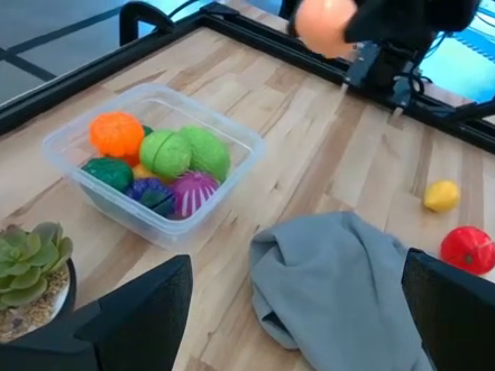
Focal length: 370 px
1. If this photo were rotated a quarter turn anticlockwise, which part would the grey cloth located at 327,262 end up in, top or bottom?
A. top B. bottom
A.
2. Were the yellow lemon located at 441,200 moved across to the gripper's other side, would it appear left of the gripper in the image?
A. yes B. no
A.
